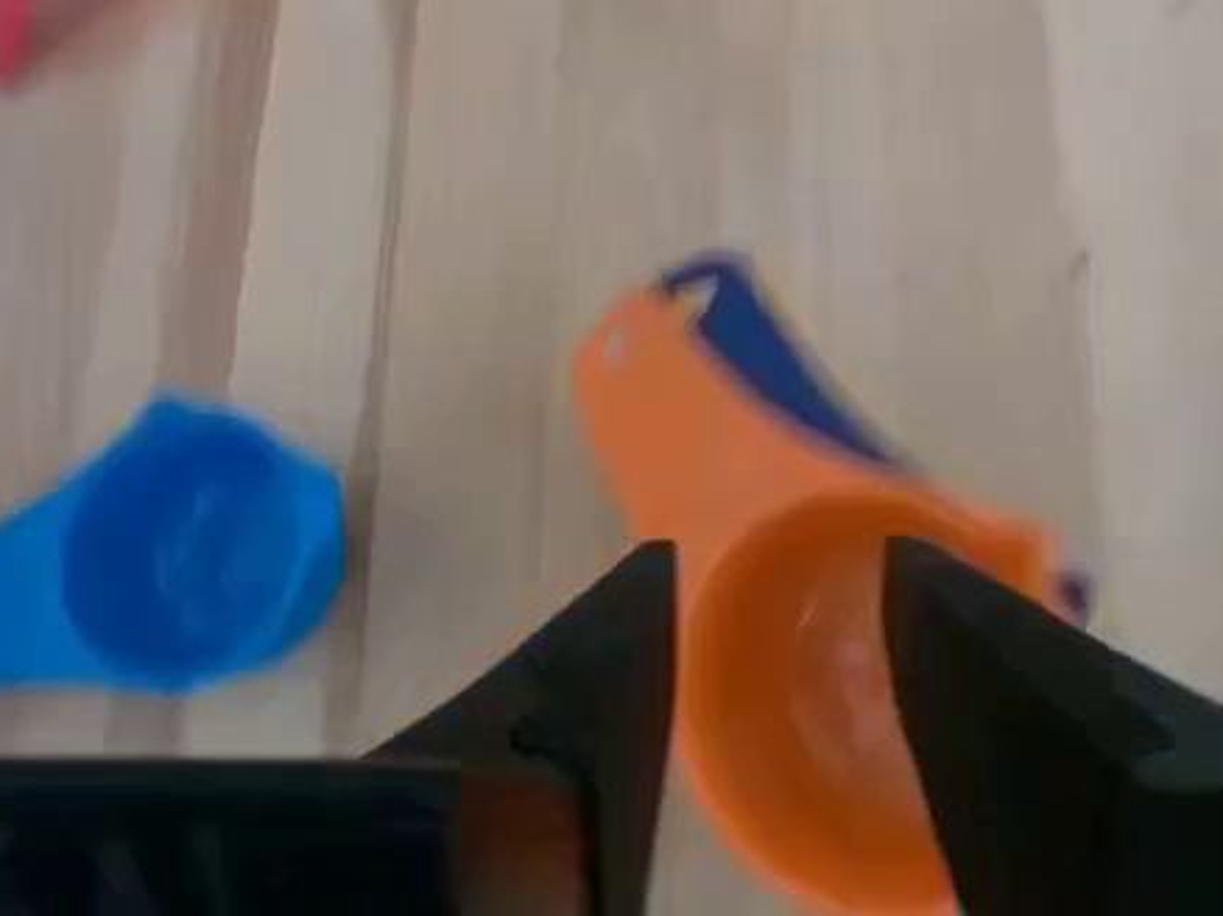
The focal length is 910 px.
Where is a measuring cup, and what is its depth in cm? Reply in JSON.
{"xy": [780, 509], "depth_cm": 17.1}
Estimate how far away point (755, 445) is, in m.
0.18
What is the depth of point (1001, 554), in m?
0.16
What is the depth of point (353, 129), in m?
0.27
